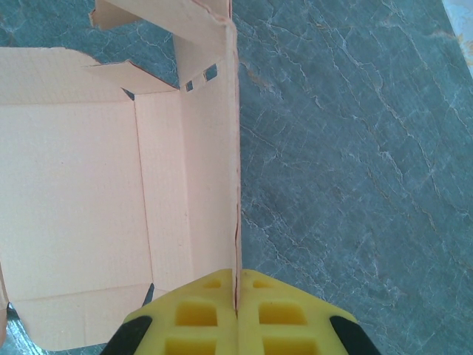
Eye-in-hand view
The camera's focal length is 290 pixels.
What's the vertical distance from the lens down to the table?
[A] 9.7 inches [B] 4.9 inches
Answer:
[A] 9.7 inches
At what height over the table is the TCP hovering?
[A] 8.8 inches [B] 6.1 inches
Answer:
[B] 6.1 inches
